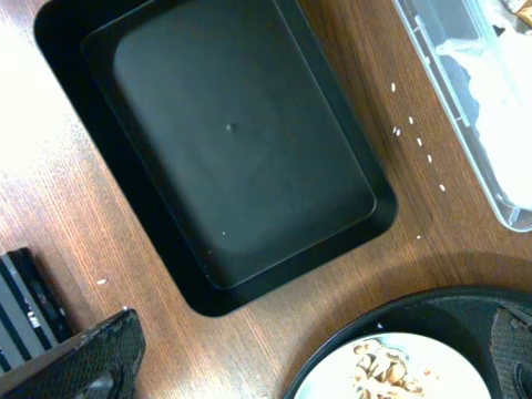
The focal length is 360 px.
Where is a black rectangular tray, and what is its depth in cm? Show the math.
Location: (197, 79)
Edge pixels: (112, 171), (326, 61)
Span in pixels = √((326 − 112)² + (171 − 61)²) = 241 px
Real span ≈ 19.5 cm
Distance from the camera = focal length × real span ÷ span in pixels = 360 × 19.5 ÷ 241 = 29.1 cm
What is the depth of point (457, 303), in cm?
33.1
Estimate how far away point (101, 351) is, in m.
0.077
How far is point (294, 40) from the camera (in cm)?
30.8
